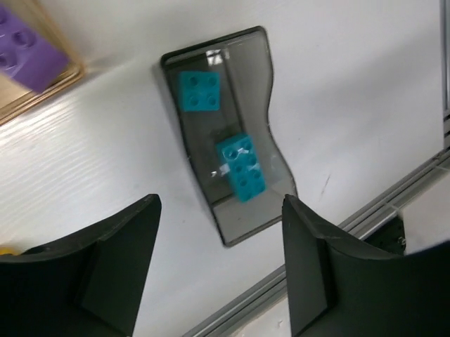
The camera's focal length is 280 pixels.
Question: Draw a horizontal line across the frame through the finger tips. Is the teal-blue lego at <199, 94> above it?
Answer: Yes

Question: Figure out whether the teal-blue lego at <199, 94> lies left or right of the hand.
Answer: Left

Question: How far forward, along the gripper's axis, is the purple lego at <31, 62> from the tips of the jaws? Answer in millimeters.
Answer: 75 mm

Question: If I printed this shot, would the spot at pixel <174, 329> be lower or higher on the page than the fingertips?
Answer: Lower

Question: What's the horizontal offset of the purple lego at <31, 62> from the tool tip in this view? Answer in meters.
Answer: Left by 0.113 m

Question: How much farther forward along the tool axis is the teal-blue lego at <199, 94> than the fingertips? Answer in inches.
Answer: 4.5 in

